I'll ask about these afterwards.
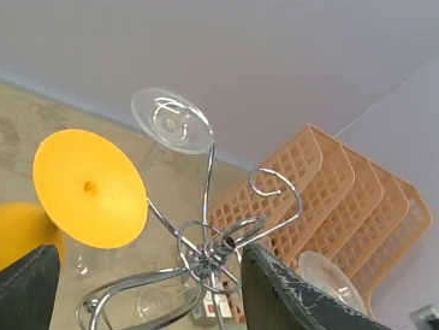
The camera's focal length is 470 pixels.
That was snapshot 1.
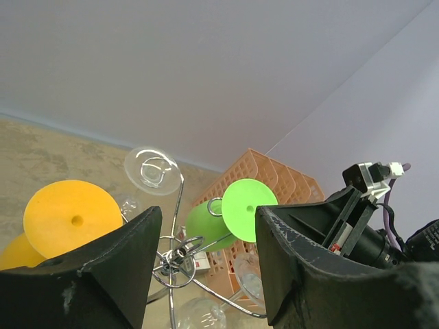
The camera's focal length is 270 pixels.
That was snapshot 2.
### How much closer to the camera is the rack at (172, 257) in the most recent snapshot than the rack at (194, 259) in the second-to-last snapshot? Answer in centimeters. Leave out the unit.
6.0

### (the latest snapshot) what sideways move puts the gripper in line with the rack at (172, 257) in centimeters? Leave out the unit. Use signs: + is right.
-4.1

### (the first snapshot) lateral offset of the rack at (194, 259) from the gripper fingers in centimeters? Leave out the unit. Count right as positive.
2.1

